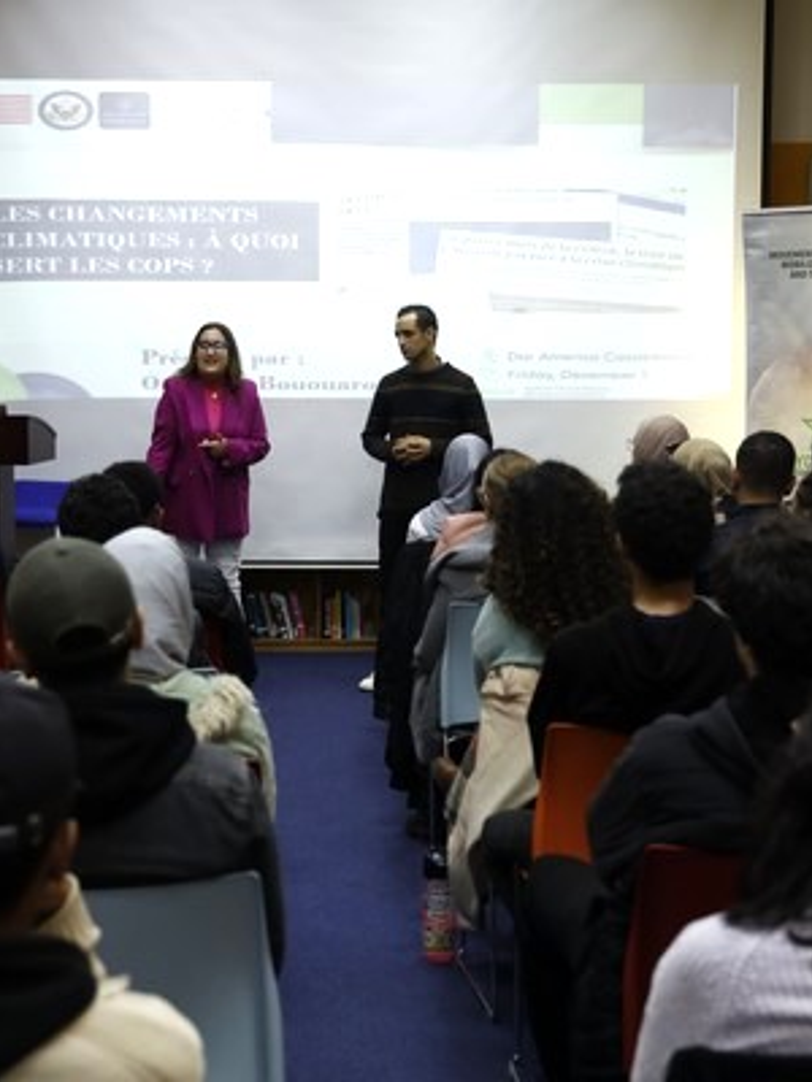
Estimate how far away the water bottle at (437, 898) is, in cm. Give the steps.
Edges: (439, 849), (438, 964)
Real size ~ 28.0 cm
Size in the image = sqrt((439 - 438)**2 + (964 - 849)**2) = 115 px
Focal length ~ 1750 px
Distance from the camera = focal length * real size / size in the image = 1750 * 28.0 / 115 = 426.1 cm
